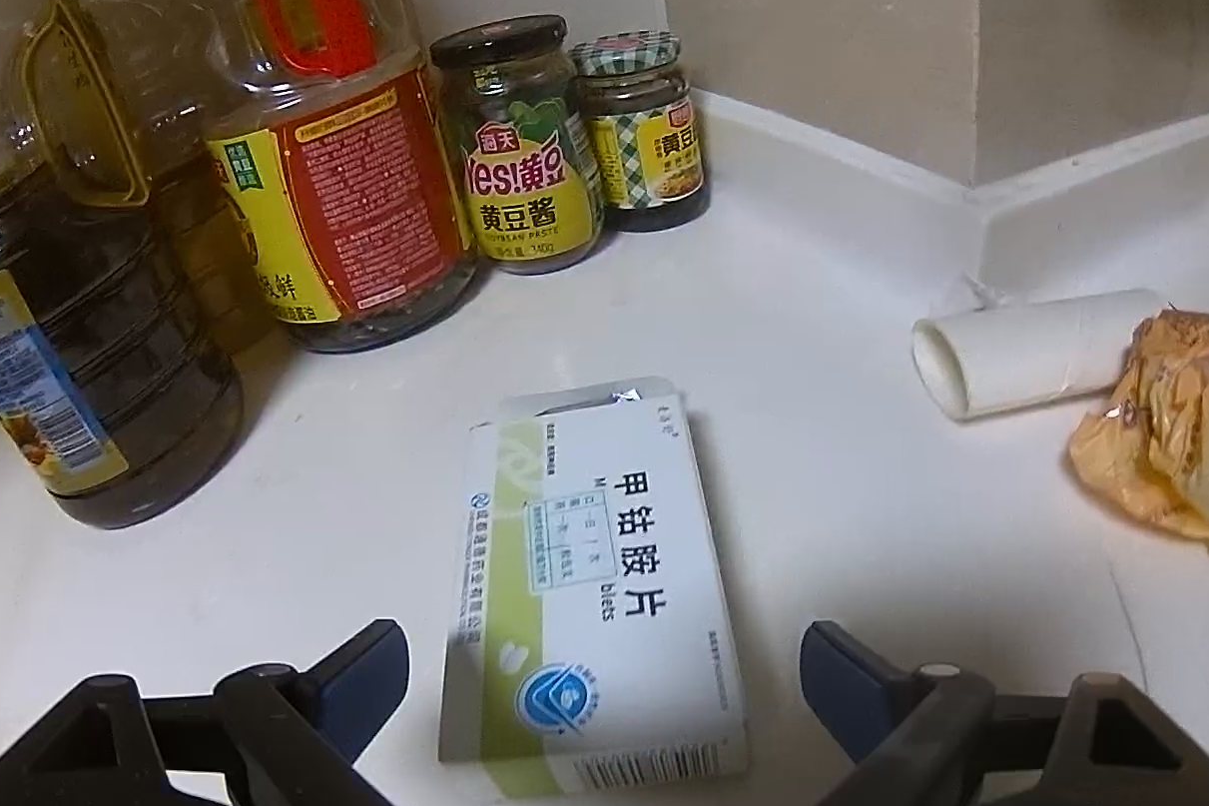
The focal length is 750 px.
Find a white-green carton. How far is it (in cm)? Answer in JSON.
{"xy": [593, 672], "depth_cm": 16.2}
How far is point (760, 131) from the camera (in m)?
0.345
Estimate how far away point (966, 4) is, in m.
0.210
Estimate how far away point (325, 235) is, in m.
0.300
